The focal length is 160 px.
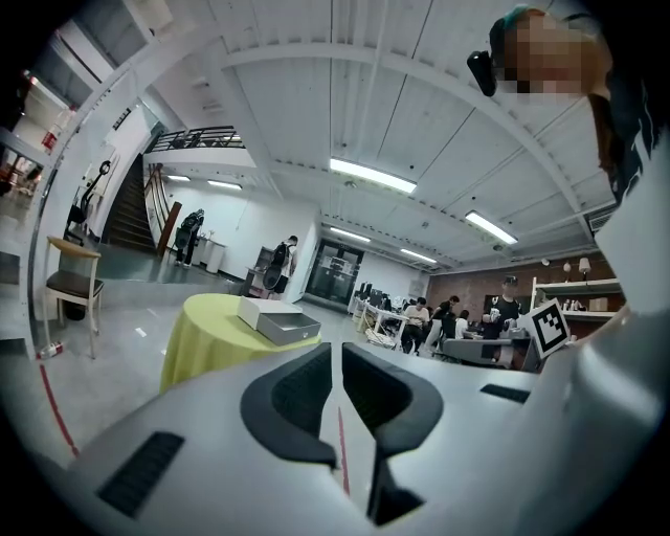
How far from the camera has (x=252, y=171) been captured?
2782mm

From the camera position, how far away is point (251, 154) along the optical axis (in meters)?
2.232

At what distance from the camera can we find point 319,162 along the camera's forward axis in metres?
2.501

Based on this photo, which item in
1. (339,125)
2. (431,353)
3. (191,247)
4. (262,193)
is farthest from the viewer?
(262,193)

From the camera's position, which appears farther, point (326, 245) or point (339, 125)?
point (326, 245)

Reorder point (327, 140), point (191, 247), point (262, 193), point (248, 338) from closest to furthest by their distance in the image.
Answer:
point (248, 338), point (327, 140), point (191, 247), point (262, 193)

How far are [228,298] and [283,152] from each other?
281.9 centimetres

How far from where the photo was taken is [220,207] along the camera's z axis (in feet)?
12.285

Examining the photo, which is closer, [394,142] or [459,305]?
[394,142]

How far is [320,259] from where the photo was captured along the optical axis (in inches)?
195.47

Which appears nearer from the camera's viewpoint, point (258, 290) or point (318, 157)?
point (318, 157)

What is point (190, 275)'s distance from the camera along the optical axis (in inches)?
88.11

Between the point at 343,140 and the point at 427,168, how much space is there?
1263 millimetres

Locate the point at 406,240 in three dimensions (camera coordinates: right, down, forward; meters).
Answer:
(2.245, -0.859, 4.668)

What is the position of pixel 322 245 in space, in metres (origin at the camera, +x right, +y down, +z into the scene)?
(-0.385, -0.708, 4.998)

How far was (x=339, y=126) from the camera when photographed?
165.9 centimetres

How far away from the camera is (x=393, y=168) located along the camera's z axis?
2130 mm

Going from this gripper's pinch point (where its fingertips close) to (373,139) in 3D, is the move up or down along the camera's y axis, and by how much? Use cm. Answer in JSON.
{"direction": "up", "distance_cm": 175.6}

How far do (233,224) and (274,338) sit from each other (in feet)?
14.239

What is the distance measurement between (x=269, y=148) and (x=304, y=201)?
170.8 cm

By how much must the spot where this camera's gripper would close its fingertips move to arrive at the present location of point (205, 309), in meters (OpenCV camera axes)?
(-0.505, 0.108, 0.389)

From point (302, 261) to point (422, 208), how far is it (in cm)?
308.8

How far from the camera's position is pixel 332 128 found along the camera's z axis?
5.635ft

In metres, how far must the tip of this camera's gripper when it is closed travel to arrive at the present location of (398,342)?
3.126

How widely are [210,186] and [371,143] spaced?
187.51 inches

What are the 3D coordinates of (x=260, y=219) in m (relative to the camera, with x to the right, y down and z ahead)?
(-1.948, -1.260, 3.799)

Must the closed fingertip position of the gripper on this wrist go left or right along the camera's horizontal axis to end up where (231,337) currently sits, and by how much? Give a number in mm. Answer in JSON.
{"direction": "left", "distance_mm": 315}
